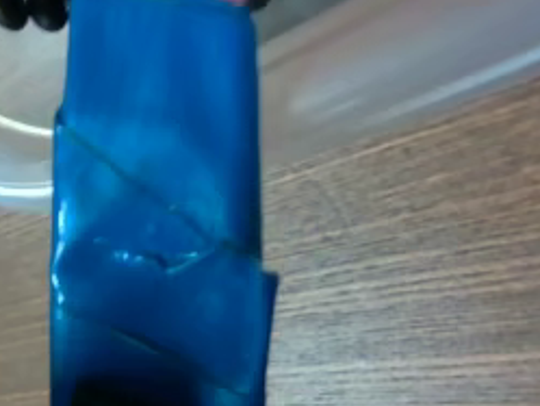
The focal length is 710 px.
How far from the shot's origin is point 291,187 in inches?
6.29

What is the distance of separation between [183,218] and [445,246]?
96 mm

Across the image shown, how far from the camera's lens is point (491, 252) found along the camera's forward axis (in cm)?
14.9

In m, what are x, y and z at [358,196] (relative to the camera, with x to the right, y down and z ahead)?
(0.017, -0.001, 0.155)

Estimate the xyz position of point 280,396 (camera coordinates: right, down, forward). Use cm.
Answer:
(0.2, 5.0, 18.9)

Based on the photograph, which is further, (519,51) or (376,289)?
(376,289)

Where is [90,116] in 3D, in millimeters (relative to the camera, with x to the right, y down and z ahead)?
(-17, -8, 65)

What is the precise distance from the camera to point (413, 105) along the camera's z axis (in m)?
0.070

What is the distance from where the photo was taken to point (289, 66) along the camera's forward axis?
72 millimetres

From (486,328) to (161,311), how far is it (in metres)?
0.104

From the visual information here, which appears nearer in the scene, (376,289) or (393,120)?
(393,120)

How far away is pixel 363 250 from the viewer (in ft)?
0.525

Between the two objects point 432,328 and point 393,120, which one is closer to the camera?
point 393,120

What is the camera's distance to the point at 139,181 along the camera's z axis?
6.6 centimetres

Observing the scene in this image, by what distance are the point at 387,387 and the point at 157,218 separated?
121 mm

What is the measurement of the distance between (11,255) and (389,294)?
0.114 m

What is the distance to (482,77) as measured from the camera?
0.066m

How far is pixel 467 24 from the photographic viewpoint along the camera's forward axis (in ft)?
0.207

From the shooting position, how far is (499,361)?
160mm
